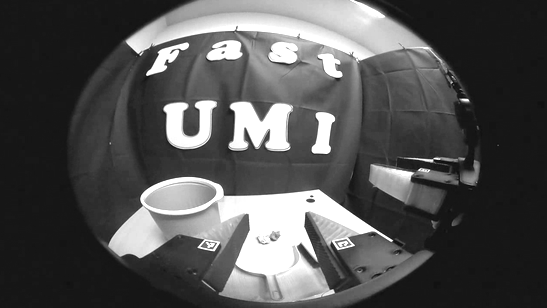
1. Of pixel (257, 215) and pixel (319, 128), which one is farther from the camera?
pixel (319, 128)
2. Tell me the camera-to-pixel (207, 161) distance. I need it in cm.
~60.7 centimetres
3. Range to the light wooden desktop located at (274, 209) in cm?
~56.3 centimetres
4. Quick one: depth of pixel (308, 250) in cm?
~28.0 centimetres
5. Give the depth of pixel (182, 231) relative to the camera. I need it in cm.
~18.9 centimetres
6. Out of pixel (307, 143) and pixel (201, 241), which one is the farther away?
pixel (307, 143)
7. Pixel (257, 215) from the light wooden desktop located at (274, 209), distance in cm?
~8.5 centimetres
